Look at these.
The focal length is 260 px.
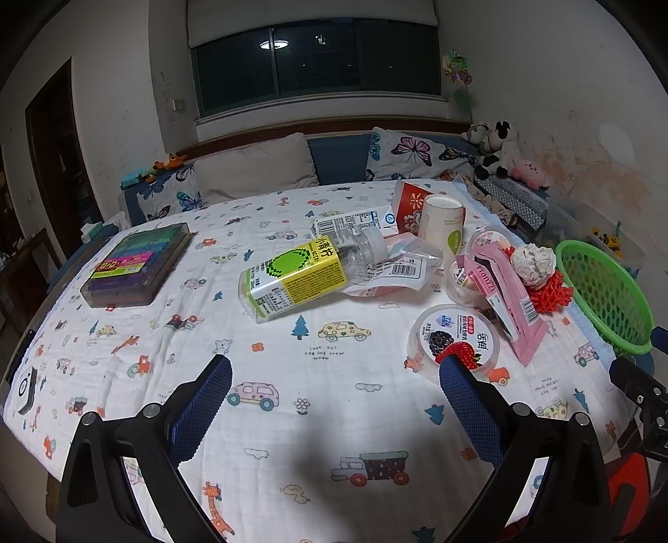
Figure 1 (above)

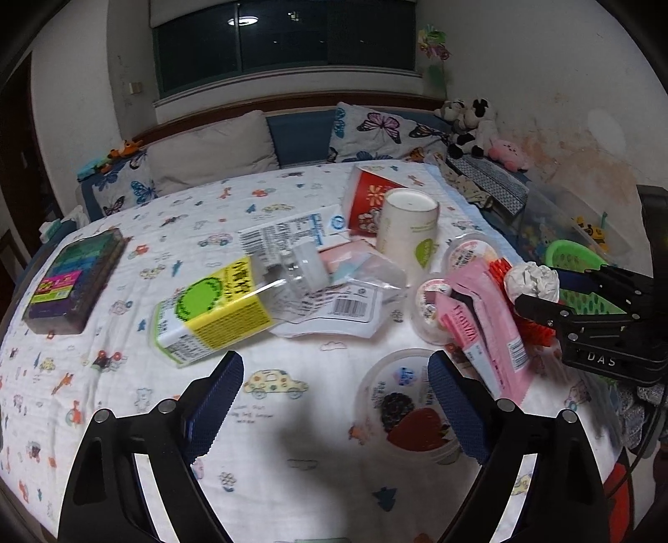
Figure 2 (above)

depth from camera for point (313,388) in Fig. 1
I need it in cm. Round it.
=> 21 centimetres
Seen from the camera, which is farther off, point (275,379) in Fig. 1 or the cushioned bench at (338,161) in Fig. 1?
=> The cushioned bench at (338,161) in Fig. 1
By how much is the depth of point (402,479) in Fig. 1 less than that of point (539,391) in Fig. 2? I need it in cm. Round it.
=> 2 centimetres
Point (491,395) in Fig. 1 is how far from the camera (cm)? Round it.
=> 7 centimetres
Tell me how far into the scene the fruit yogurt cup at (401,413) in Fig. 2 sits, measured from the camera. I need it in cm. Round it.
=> 15 centimetres
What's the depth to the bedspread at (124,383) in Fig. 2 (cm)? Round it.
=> 18 centimetres
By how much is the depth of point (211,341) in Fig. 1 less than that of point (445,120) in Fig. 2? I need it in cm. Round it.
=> 84 centimetres
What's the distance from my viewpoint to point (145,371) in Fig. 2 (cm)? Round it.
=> 19 centimetres
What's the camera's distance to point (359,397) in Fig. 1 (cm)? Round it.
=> 20 centimetres
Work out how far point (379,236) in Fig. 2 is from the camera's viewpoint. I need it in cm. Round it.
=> 26 centimetres
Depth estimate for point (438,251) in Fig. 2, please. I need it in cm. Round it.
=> 30 centimetres
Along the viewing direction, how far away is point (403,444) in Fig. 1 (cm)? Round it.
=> 16 centimetres
